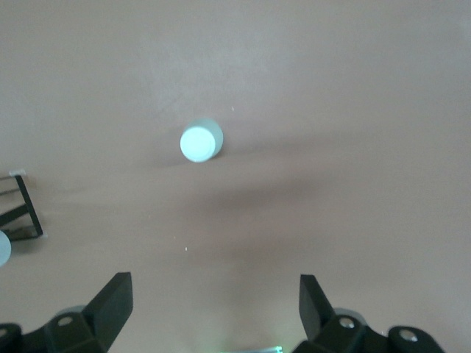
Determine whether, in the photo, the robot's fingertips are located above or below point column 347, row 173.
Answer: below
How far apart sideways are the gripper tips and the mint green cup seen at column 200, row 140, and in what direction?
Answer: left by 4.5 cm
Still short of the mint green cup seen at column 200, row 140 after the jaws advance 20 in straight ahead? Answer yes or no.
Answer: no
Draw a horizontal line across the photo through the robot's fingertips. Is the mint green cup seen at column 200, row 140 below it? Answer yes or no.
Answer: no
